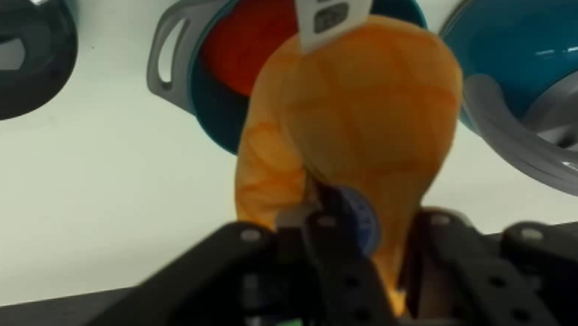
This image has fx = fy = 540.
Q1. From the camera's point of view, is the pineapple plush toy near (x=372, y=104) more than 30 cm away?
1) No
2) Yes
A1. 1) No

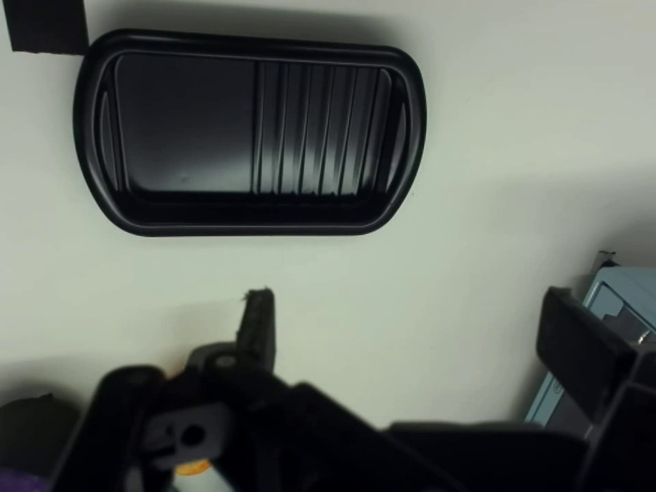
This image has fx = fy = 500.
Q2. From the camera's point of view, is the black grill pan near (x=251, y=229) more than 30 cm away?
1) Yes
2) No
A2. 1) Yes

